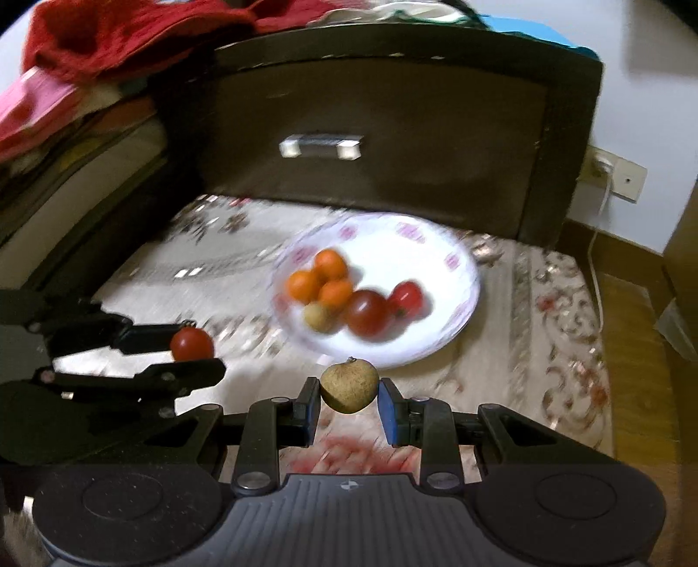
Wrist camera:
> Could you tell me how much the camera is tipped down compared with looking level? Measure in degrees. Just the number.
46
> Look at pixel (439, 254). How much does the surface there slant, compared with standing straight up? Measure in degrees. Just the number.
47
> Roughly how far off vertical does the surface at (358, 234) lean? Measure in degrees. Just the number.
52
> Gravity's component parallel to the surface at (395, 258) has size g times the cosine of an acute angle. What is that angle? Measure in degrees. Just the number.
78
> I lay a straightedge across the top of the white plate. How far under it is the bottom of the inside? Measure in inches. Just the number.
1.1
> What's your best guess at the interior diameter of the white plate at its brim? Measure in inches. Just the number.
6.5
